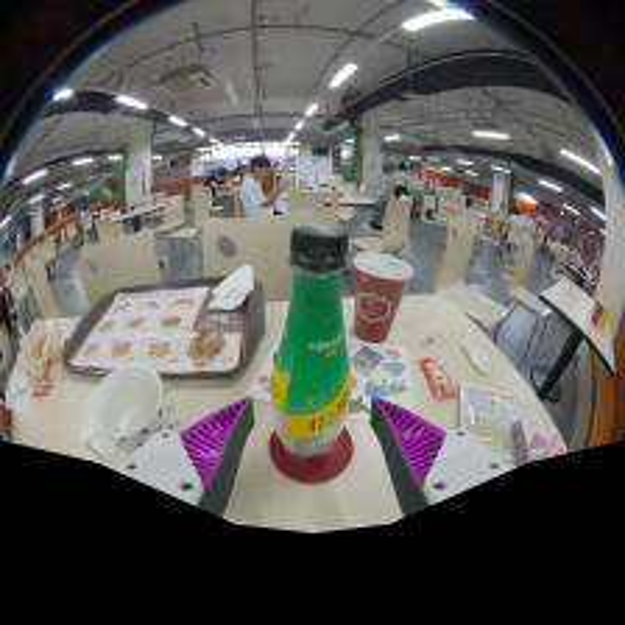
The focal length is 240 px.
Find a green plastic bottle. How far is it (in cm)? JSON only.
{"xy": [311, 330], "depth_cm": 12.0}
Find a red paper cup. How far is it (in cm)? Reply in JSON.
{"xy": [380, 294], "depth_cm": 33.0}
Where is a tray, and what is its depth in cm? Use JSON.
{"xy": [154, 330], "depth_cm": 36.2}
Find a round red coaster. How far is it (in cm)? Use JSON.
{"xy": [311, 456], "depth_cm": 19.0}
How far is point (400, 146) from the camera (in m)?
5.92
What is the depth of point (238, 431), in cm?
10.7
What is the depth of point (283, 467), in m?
0.21
